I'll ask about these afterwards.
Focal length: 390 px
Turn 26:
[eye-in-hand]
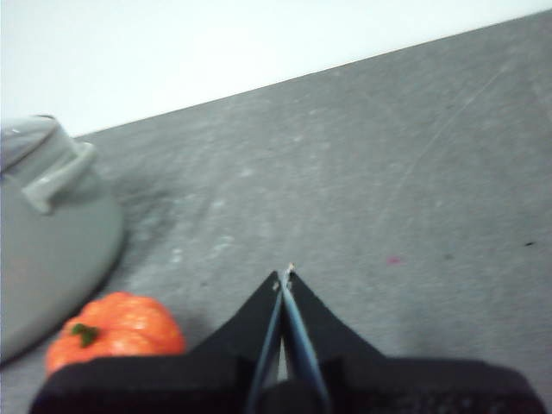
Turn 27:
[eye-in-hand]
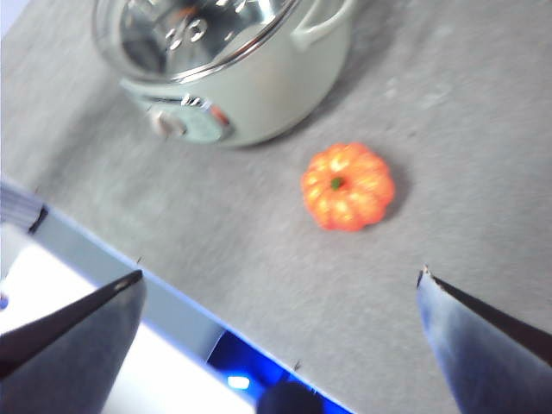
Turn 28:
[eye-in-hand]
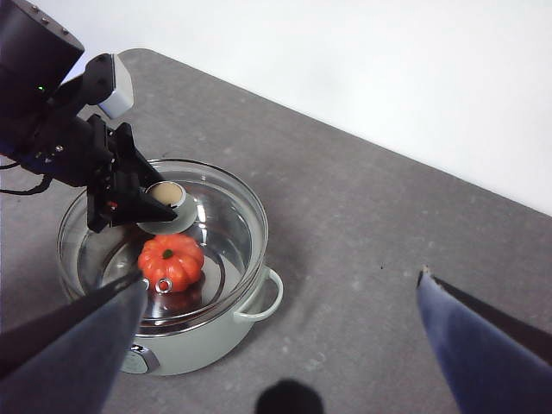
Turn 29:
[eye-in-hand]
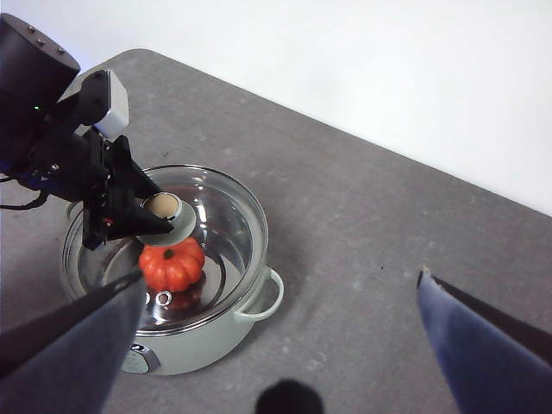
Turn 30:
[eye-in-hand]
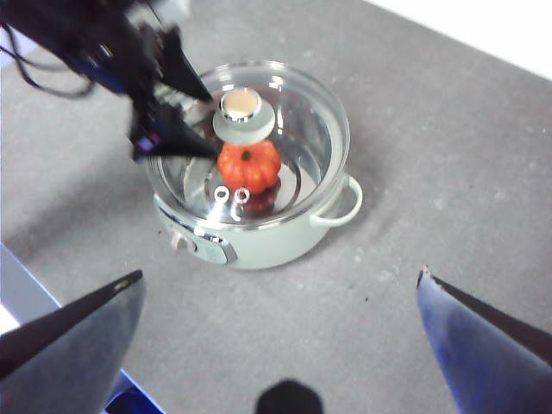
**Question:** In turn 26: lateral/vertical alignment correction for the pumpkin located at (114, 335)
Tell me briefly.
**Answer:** The move is 10.1 centimeters left and 8.6 centimeters down.

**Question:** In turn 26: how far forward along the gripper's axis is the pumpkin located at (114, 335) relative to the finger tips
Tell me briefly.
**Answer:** About 7.7 centimeters.

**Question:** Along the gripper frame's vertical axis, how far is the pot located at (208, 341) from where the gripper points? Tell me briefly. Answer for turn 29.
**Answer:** Move 22.4 centimeters down.

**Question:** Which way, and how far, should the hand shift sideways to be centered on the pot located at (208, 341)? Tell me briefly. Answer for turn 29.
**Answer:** About 8.2 centimeters left.

